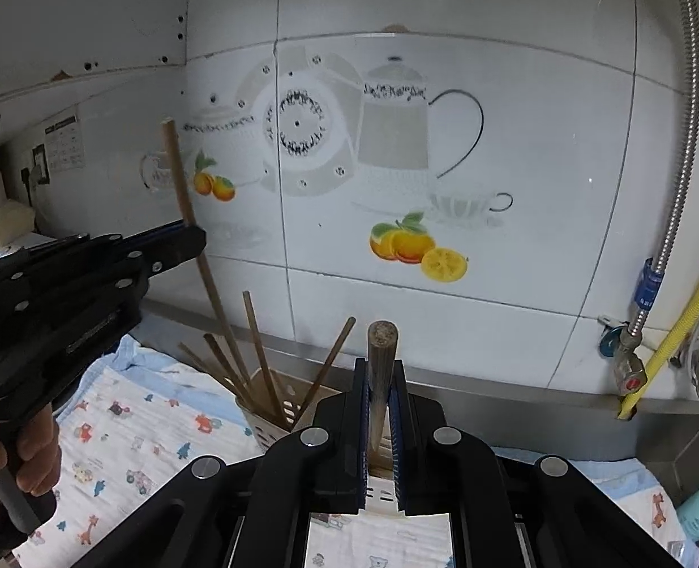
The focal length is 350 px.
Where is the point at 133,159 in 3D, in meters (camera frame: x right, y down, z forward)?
(-0.308, -0.174, 0.402)

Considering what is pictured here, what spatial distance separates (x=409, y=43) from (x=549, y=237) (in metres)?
0.217

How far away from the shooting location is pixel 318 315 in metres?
0.424

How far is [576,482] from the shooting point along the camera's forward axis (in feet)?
0.168

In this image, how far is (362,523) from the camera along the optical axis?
1.108 feet

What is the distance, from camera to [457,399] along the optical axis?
384mm

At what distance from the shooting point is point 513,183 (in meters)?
0.274

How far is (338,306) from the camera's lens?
407 mm

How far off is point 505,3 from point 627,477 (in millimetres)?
577

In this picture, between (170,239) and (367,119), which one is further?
(367,119)

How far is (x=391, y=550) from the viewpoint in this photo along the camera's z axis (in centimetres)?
30.5

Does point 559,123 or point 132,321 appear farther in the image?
point 559,123

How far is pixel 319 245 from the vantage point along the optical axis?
0.373 m

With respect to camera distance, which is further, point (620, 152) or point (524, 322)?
point (524, 322)

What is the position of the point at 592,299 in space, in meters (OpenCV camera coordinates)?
(0.249, 0.016, 0.295)

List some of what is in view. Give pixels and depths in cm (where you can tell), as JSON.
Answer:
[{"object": "tiled wall", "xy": [432, 153], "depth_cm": 28.6}, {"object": "holder", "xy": [270, 430], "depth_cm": 31.9}, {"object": "darker chopstick", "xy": [382, 356]}, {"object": "printed cloth", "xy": [149, 441], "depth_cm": 42.0}]

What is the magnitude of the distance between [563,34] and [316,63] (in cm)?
22.2
